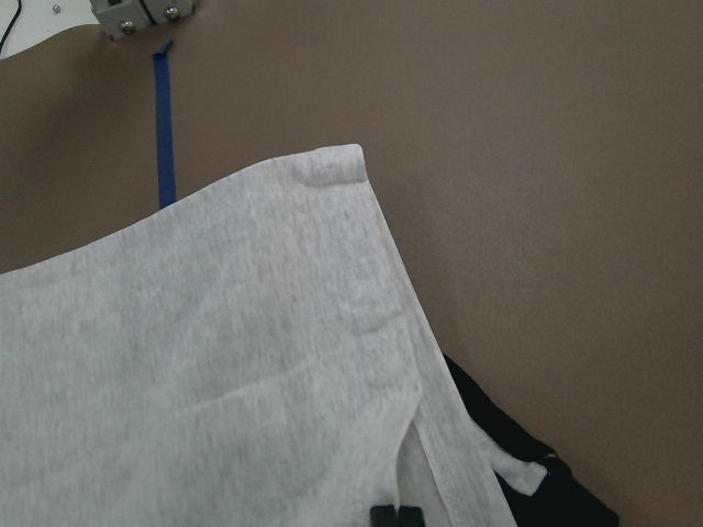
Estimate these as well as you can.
Q: For this image, determine the depth of the surface at (648, 43). Tell me briefly.
A: I'd say 282 mm.
Q: For this image, determine the depth of the surface at (613, 171). Tell me briefly.
A: I'd say 247 mm.
Q: For this image, determine the depth of the surface at (95, 126). Tell me briefly.
A: I'd say 328 mm.
Q: For this image, determine the depth of the surface at (35, 355). Tell me briefly.
A: I'd say 248 mm.
